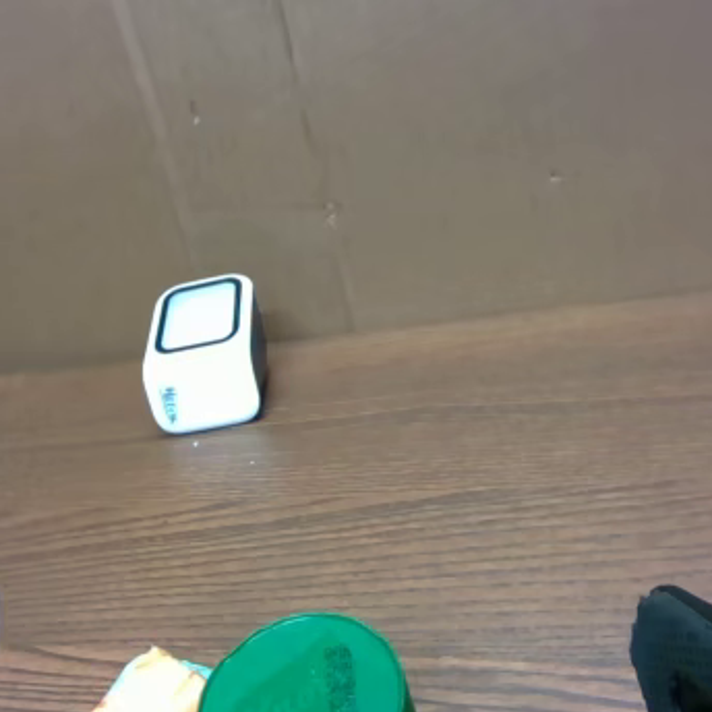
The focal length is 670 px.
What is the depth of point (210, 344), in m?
0.531
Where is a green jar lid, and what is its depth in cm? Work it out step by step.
Pixel: (307, 686)
Edges: (210, 678), (404, 678)
Span in the image = 404 − 210 = 194 px
True span ≈ 6.2 cm
Depth = focal length × true span ÷ span in the image = 670 × 6.2 ÷ 194 = 21.4 cm
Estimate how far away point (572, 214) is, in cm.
55.5
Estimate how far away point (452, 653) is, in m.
0.300
